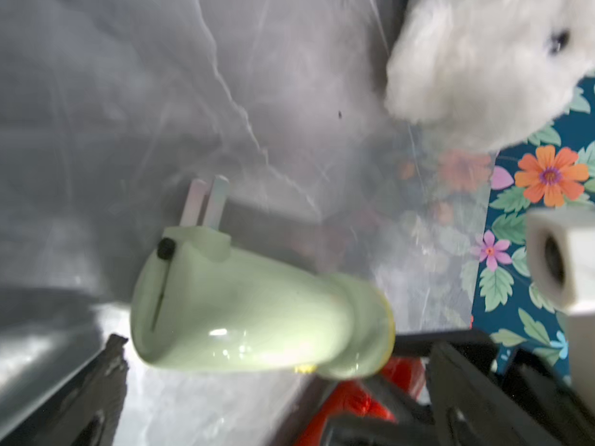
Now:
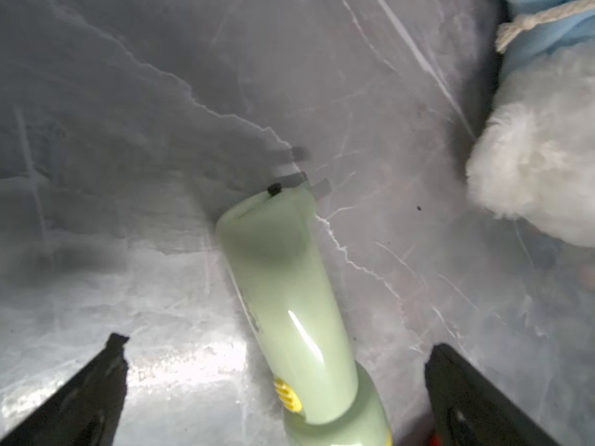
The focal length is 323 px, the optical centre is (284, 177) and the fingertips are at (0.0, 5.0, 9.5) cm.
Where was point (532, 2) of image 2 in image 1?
out of view
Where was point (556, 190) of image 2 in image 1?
[466, 89]
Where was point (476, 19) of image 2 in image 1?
out of view
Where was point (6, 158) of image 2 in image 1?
out of view
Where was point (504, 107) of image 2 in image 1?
[425, 0]
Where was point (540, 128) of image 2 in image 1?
[457, 23]
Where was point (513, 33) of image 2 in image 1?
out of view
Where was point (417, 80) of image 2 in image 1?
out of view
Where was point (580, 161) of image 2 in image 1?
[490, 56]
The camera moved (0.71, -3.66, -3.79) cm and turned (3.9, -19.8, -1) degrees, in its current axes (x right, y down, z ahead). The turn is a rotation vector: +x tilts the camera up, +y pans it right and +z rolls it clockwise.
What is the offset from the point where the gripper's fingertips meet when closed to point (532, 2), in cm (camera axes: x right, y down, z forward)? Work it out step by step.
In image 1: out of view, so can't triangulate
Depth by eye ≈ 17.3 cm
Right of the camera ≈ 13.4 cm
Down from the camera ≈ -8.8 cm
Offset = (right, down, depth) - fingertips = (13.4, -8.8, 17.3) - (0.0, 5.0, 9.5) = (13.4, -13.8, 7.8) cm
Between the fingers? no
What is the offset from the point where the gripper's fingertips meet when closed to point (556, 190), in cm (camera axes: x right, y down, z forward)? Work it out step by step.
In image 1: (466, 89)
Lens distortion: small
Without the rotation = (466, 89) rotated by (-3.9, 19.8, 1) degrees = (654, 93)
Parallax in x = 654 - 556 = 98 px
Pixels from centre = 654 - 284 = 370 px
Depth = (focal length × move right - pixels from centre × move ahead) / parallax = (323 × 0.71 - 370 × (-3.79)) / 98 = (229.33 - (-1402.3)) / 98 = 1631.63 / 98 = 16.6 cm
Right of the camera = (x - centre x) × depth / focal length = (556 - 284) × 16.6 / 323 = 14.0 cm
Down from the camera = (y - centre y) × depth / focal length = (190 - 177) × 16.6 / 323 = 0.7 cm
Offset = (right, down, depth) - fingertips = (14.0, 0.7, 16.6) - (0.0, 5.0, 9.5) = (14.0, -4.3, 7.1) cm
Between the fingers? no
